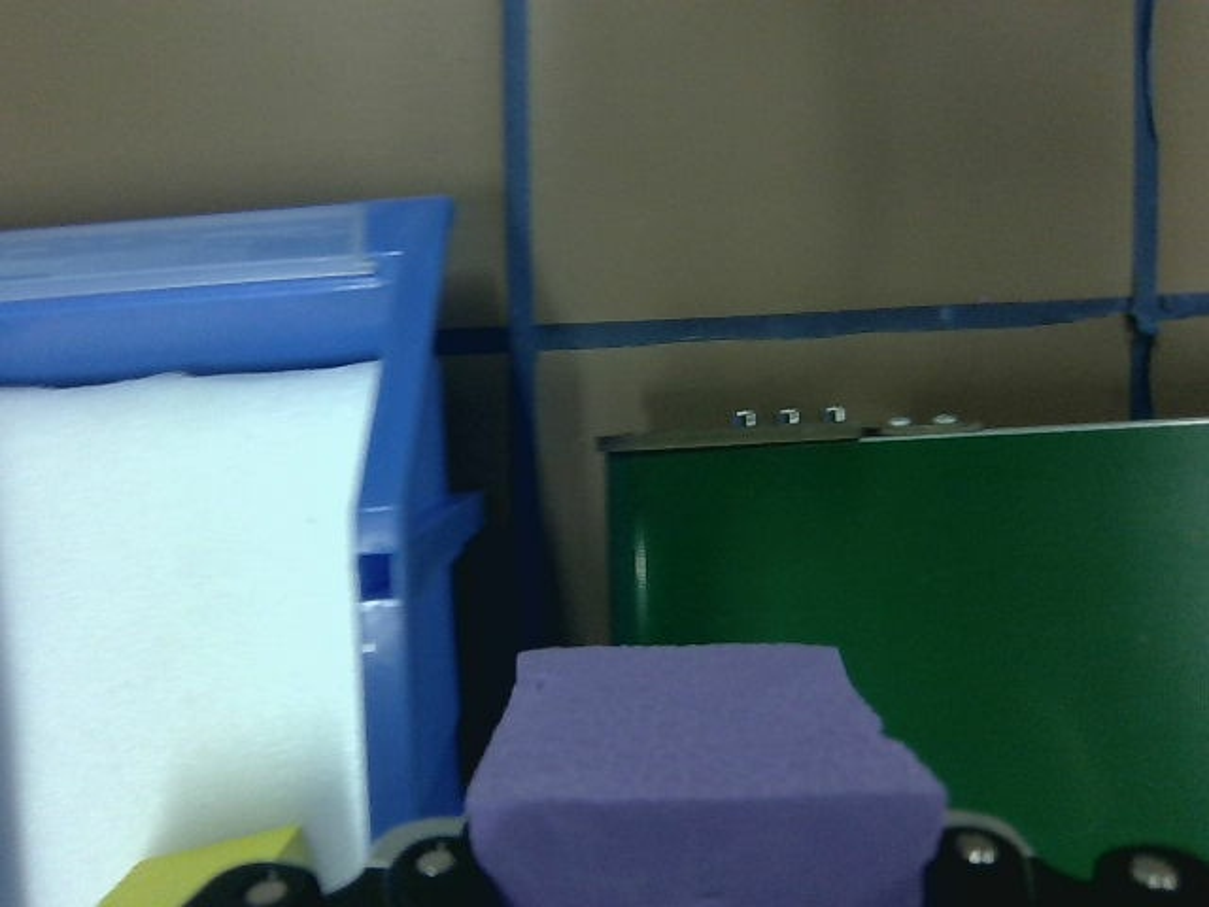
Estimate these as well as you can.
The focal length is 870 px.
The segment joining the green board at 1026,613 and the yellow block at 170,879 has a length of thirty centimetres.
